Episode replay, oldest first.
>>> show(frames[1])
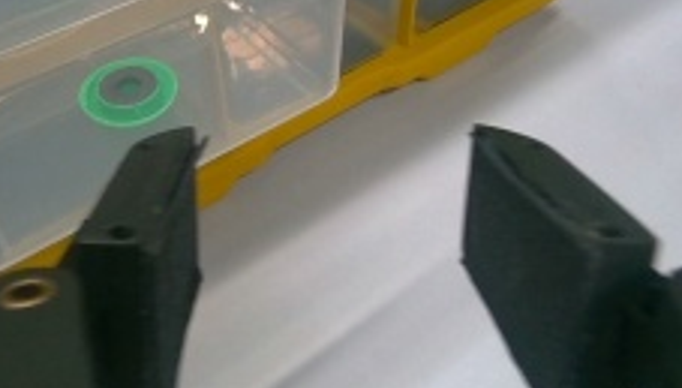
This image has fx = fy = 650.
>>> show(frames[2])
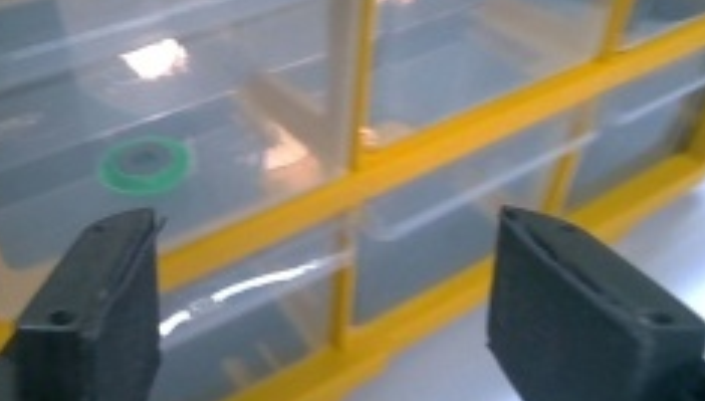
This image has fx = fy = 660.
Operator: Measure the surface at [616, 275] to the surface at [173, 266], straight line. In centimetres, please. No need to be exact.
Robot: 12 cm.
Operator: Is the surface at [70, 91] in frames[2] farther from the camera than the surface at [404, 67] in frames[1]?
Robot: Nope.
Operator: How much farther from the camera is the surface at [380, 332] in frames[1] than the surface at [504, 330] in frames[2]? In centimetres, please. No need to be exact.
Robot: 17 cm.
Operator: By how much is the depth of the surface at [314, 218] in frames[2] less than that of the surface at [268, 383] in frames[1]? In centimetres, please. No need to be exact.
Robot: 6 cm.
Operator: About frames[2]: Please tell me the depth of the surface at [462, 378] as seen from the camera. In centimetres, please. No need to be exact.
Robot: 30 cm.
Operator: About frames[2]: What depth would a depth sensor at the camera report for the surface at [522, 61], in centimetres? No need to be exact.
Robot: 24 cm.
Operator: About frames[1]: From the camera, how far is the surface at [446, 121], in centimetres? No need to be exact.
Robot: 36 cm.
